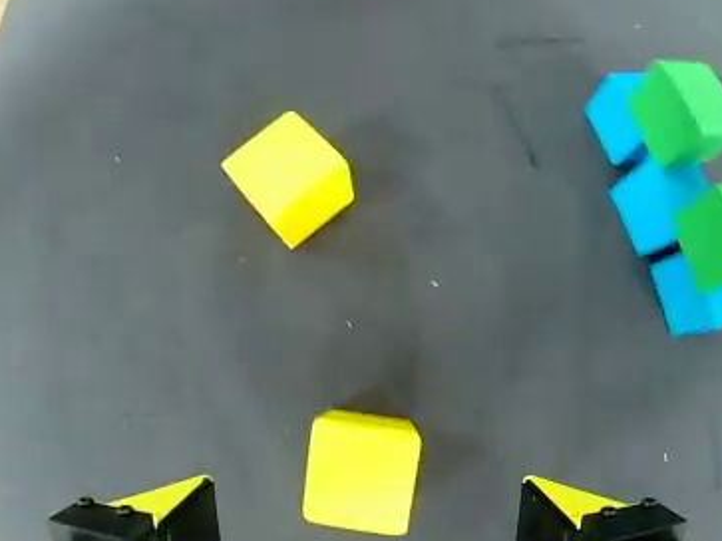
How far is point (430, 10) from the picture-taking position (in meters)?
0.178

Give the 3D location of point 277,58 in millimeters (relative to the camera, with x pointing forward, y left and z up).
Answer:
(175, 39, 99)

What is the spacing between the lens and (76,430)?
0.461 feet

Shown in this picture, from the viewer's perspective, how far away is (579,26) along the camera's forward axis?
17.4 cm

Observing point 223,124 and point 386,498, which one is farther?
point 223,124

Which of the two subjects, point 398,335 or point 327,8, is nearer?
point 398,335

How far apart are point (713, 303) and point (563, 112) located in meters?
0.100

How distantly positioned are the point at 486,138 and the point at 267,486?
0.155 meters

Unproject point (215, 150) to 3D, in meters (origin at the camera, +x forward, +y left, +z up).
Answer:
(0.164, 0.060, 0.052)

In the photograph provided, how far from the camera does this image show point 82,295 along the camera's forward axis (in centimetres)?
15.4

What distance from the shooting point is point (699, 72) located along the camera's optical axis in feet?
0.326

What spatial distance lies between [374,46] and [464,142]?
0.064 meters

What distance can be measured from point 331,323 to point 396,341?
0.023 meters

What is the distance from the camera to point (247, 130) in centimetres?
16.6

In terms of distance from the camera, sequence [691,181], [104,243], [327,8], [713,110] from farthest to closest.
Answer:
1. [327,8]
2. [104,243]
3. [691,181]
4. [713,110]

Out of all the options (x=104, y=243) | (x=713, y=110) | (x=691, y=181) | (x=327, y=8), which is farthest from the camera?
(x=327, y=8)

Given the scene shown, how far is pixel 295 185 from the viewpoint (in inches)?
4.92

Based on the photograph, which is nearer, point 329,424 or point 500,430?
point 329,424

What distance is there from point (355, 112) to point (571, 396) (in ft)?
0.451

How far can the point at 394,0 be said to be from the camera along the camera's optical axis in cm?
18.1

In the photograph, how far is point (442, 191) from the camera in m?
0.153

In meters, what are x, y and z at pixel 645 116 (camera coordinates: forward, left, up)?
(0.120, -0.100, 0.061)

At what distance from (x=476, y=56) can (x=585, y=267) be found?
0.105 m
